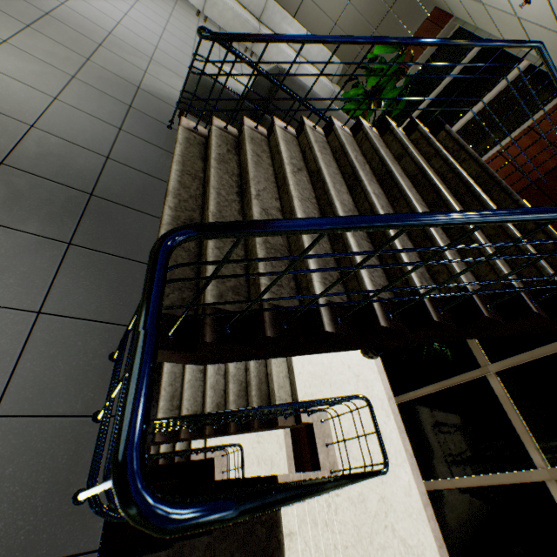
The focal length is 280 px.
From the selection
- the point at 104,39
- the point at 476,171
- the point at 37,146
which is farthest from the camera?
the point at 104,39

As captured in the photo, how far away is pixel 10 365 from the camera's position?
1.29 meters

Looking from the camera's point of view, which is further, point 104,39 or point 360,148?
point 104,39

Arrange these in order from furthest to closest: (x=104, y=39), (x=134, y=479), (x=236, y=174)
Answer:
1. (x=104, y=39)
2. (x=236, y=174)
3. (x=134, y=479)

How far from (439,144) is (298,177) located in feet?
6.33

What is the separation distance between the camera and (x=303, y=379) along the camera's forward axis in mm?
4465

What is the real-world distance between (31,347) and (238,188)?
6.20 ft

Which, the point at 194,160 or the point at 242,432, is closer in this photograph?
the point at 194,160

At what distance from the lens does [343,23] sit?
23.8 feet

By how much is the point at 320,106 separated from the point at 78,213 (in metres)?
2.94

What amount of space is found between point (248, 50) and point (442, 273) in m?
7.99

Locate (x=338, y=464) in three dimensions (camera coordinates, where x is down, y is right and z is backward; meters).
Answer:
(2.65, 0.85, -3.97)

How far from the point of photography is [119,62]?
10.9ft

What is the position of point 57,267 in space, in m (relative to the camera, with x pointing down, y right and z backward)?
(-0.06, -1.30, -1.64)

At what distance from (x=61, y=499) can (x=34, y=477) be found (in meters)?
0.14

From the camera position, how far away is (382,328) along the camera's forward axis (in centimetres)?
168

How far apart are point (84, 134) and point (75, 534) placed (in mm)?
2692

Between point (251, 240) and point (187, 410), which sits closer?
point (251, 240)

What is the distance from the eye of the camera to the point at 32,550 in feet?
3.42

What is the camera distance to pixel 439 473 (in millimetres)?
4688

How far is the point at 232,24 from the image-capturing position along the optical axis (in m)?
6.36

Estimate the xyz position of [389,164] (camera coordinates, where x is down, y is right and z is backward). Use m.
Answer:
(-1.11, 1.08, -2.71)

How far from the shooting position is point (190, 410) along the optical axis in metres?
4.09
